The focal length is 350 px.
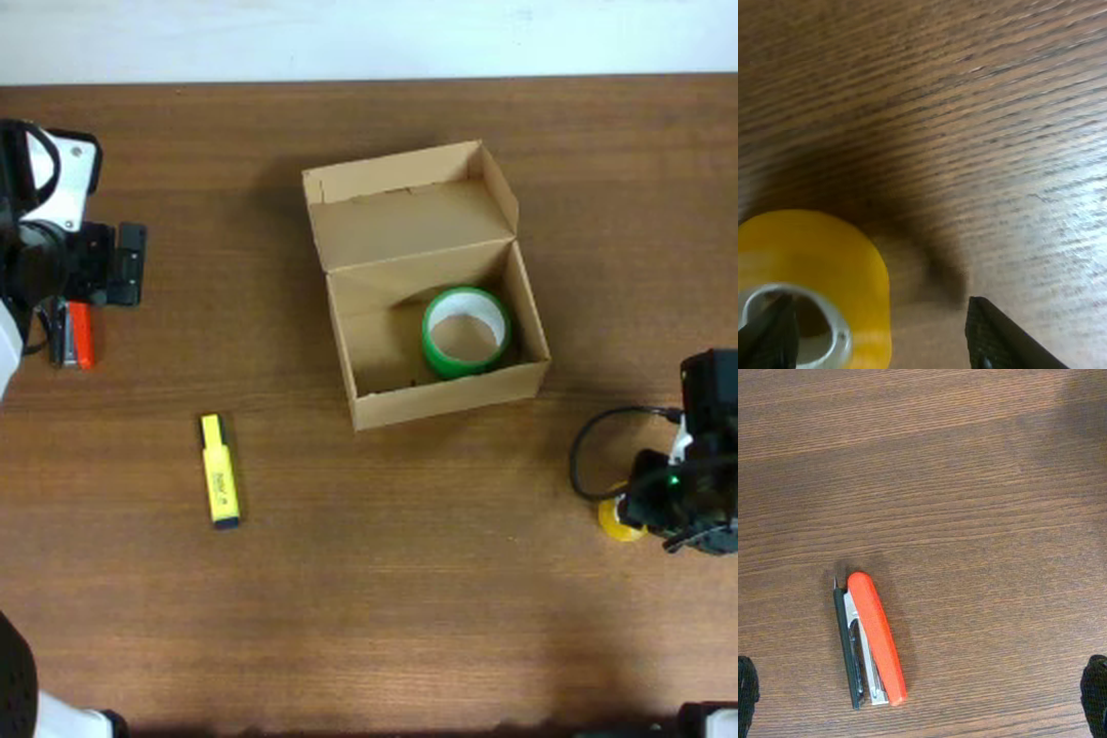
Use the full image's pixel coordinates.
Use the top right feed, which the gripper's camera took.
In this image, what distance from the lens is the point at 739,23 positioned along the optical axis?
0.07 metres

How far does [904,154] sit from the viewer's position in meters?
0.09

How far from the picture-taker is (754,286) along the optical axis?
7.6 cm

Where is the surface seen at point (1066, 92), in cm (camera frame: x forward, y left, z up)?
(8.2, -3.2, 2.1)

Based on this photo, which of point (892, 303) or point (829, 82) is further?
point (892, 303)

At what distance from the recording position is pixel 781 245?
0.258ft

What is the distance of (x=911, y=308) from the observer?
104 millimetres

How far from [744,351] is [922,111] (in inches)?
2.43

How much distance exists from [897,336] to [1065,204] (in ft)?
0.21

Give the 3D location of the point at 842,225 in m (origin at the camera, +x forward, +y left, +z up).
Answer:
(0.090, 0.021, -0.011)

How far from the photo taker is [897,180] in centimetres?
8.9

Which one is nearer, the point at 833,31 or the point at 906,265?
the point at 833,31

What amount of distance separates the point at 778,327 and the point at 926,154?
0.173ft

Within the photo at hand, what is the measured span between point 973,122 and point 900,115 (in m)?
0.02

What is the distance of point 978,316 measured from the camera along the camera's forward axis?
8.6cm

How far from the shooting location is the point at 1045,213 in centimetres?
9.4

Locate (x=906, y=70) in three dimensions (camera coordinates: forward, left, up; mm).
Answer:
(79, 4, 26)

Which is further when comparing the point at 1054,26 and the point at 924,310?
the point at 924,310

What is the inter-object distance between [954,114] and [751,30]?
49mm

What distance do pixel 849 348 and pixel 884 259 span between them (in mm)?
25

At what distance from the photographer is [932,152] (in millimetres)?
86
